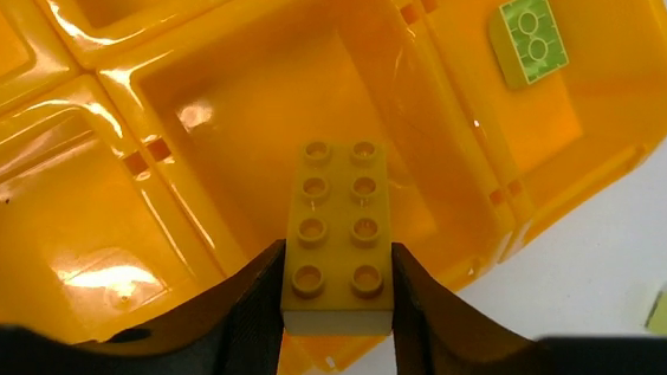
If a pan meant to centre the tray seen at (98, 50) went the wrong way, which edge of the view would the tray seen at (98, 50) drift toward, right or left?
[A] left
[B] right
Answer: [A]
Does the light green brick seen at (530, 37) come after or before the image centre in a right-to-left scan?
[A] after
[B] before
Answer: [B]
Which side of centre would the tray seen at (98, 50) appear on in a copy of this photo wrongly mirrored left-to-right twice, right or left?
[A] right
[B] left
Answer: [B]
